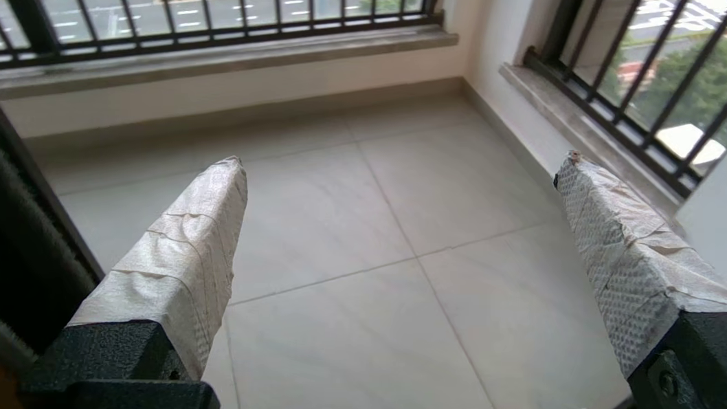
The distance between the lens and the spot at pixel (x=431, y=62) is 1.9 meters.
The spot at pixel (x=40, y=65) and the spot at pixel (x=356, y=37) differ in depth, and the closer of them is the spot at pixel (x=40, y=65).
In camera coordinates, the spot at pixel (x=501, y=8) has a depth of 1.7 meters.
